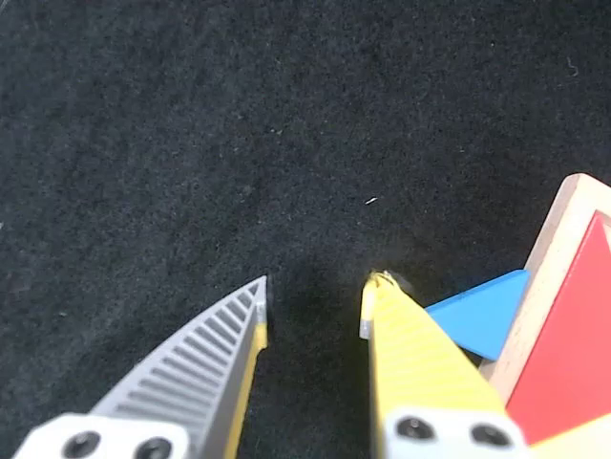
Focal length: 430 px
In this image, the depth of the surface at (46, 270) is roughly fourteen centimetres.
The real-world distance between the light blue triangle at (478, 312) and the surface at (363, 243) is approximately five centimetres.
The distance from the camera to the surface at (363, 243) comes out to fifteen centimetres.
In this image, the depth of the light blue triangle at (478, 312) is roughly fifteen centimetres.
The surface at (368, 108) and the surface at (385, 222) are four centimetres apart.
